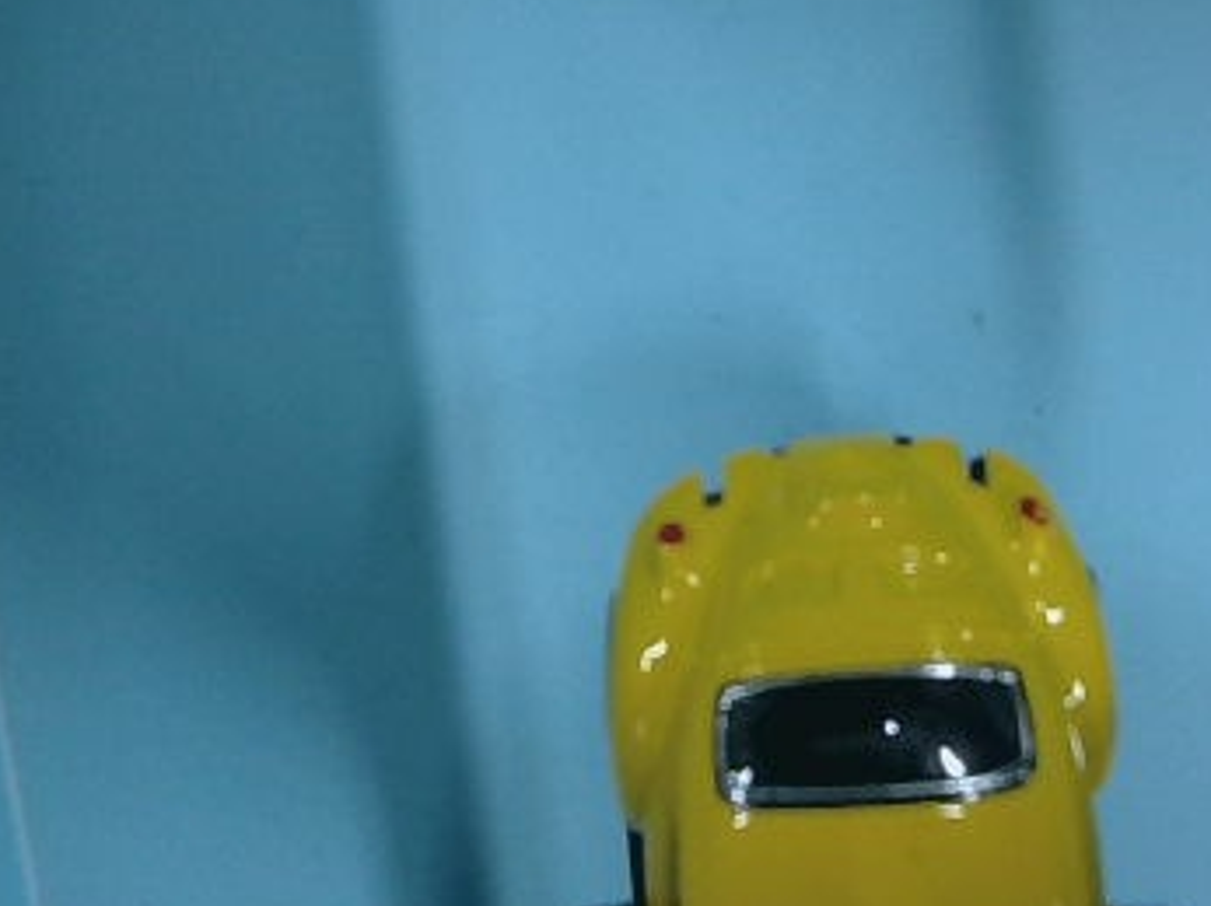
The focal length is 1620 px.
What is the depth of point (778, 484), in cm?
15.6
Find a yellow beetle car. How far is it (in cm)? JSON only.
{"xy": [862, 690], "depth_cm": 13.5}
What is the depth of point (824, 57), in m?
0.174
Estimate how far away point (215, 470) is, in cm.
18.9
